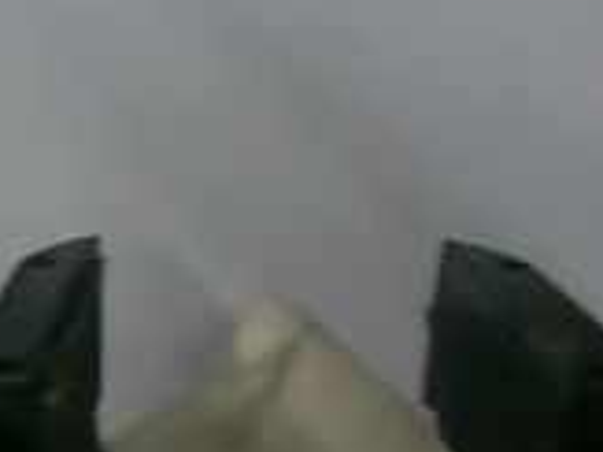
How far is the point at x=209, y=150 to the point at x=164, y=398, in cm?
4.9
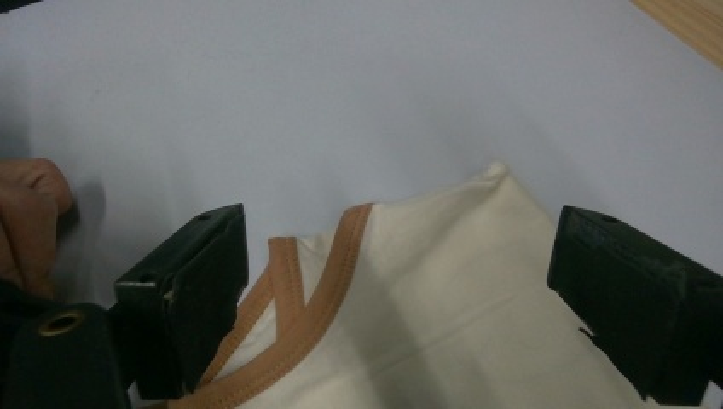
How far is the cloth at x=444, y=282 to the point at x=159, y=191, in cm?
14.6
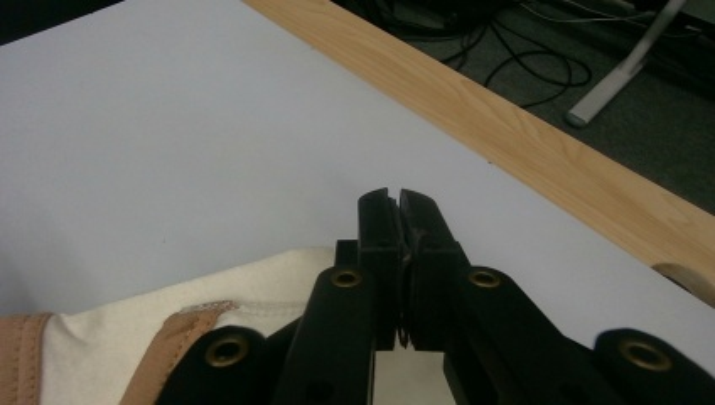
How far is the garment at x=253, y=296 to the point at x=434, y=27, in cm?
152.9
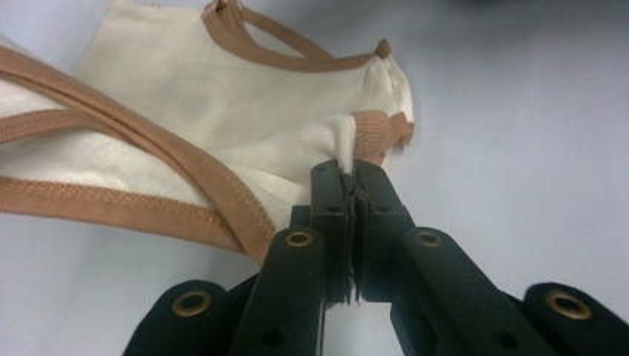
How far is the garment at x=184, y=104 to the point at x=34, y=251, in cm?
12.1
